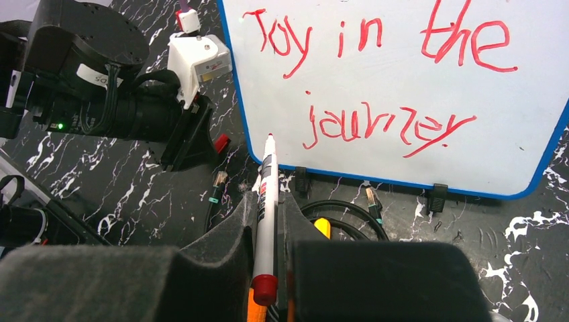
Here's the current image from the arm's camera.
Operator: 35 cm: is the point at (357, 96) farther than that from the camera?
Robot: nope
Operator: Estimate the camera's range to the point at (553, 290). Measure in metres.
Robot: 0.264 m
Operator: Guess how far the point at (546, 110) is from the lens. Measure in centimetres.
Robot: 22.5 cm
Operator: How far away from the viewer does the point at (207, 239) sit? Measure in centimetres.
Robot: 8.4 cm
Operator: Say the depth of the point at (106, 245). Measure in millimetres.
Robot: 433 mm
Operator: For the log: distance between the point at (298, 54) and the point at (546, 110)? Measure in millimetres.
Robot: 208 mm
